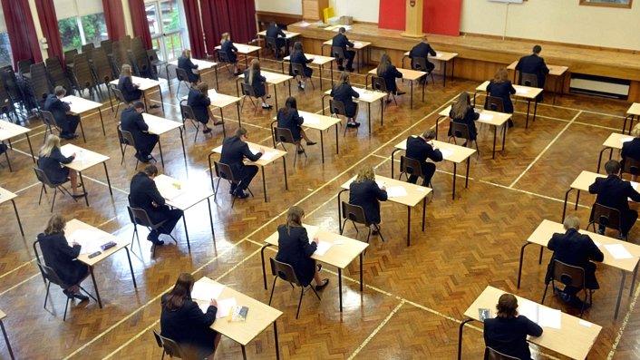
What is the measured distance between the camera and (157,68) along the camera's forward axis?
53.5 ft

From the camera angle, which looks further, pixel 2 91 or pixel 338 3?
pixel 338 3

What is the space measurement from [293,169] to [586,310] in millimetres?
5232

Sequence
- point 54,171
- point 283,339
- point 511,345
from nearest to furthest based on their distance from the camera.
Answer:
point 511,345 < point 283,339 < point 54,171

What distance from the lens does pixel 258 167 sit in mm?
10070

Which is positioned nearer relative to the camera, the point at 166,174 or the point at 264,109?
the point at 166,174

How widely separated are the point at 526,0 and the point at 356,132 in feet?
18.1

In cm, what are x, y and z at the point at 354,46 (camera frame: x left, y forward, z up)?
(-89, 1514, 340)

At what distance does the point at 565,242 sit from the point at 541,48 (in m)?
8.15

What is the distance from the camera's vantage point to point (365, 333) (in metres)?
6.39

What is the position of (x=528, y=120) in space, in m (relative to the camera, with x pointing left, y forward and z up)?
(-4.05, 11.55, 1.17)

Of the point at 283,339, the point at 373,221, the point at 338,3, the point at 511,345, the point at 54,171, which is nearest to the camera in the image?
the point at 511,345

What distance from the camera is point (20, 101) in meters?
13.0

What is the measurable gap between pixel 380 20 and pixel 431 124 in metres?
5.38

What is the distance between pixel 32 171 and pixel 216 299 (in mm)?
6552

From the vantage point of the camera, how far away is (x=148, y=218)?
7.64 m

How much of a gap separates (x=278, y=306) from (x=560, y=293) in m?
3.23

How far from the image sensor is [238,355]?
6.15m

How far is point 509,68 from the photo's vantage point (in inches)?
502

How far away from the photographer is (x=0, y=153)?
1097 cm

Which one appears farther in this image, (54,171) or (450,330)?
(54,171)

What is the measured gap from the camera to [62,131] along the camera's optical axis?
38.6 ft

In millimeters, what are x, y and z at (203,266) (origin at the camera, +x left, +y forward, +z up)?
(1512, 7695, -1118)
